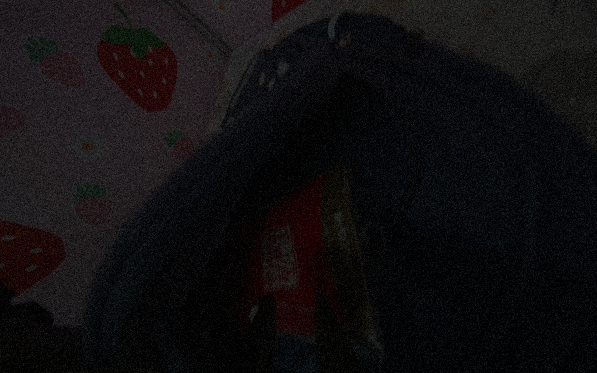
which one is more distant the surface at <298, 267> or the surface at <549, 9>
The surface at <549, 9>.
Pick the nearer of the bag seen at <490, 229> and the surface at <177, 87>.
The bag seen at <490, 229>.
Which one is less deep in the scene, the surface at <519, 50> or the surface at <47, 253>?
The surface at <519, 50>.
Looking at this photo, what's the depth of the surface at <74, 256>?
About 0.468 m.
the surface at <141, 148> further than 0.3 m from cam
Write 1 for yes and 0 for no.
1
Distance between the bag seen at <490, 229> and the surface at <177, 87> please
About 0.714 m.
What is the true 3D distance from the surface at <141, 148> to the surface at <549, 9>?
About 0.721 m.
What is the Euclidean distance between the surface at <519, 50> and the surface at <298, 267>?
About 0.258 m.
